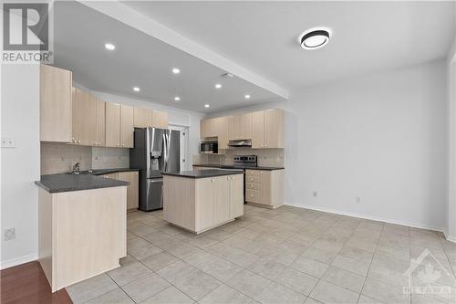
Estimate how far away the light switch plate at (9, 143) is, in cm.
219.7
